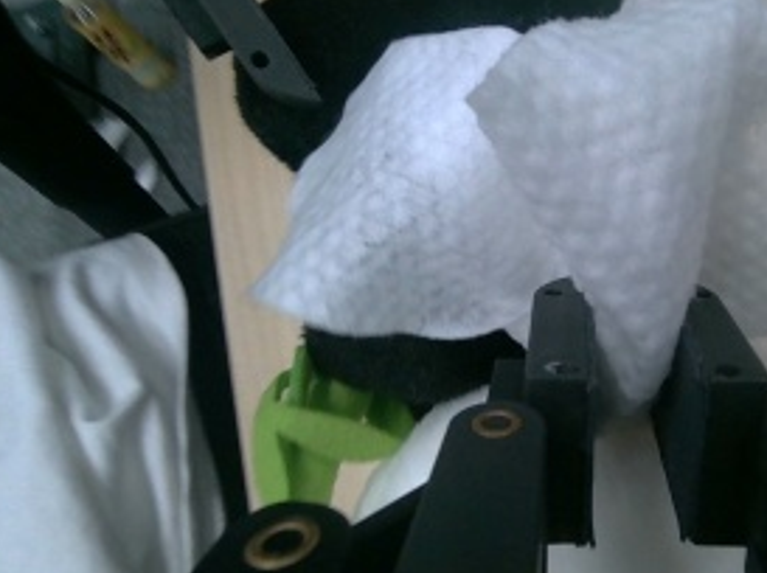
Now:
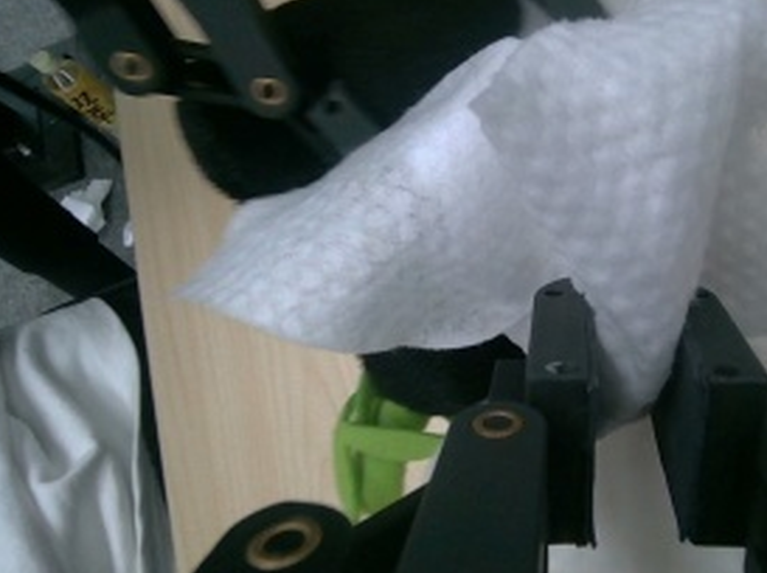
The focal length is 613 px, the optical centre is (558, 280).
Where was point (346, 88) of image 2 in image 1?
moved
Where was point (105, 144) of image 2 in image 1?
[129, 88]
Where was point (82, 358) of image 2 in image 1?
[128, 294]
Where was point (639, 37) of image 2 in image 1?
moved
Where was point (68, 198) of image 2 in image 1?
hidden
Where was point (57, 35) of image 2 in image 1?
out of view
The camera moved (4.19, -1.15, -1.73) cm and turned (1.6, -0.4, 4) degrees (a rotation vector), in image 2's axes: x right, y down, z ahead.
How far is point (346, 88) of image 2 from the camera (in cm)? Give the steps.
Same point in image 1: it moved, so can't triangulate
Depth ~ 12.7 cm
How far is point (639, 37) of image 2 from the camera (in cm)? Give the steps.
Same point in image 1: it moved, so can't triangulate
Depth ~ 7.5 cm
